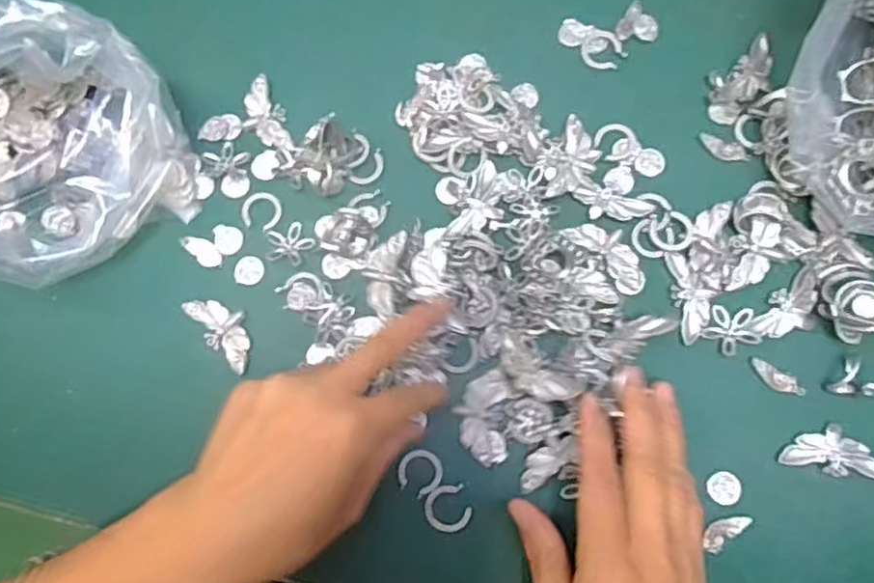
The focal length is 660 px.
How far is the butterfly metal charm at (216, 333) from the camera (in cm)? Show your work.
Endpoints: (189, 301), (243, 375)
Actual size ~ 4.8 cm
Size in pixels = sqrt((243 - 189)**2 + (375 - 301)**2) = 92 px
Distance = focal length * actual size / size in pixels = 660 * 4.8 / 92 = 34.4 cm
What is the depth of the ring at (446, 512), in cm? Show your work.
Endpoints: (445, 483), (445, 534)
Actual size ~ 2.5 cm
Size in pixels = 534 - 483 = 51 px
Distance = focal length * actual size / size in pixels = 660 * 2.5 / 51 = 32.4 cm
